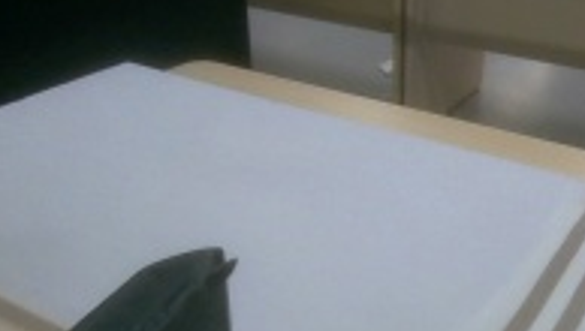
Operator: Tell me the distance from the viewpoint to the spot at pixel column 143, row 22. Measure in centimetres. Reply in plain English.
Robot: 145.1 cm or so.
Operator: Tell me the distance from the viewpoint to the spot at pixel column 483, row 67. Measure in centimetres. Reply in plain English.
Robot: 247.6 cm or so.
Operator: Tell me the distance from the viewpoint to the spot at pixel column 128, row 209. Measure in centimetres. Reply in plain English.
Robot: 47.7 cm or so.
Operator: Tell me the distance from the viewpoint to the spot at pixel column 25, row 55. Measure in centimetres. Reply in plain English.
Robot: 125.7 cm or so.
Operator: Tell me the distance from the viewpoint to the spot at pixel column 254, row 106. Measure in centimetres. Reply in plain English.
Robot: 62.2 cm or so.
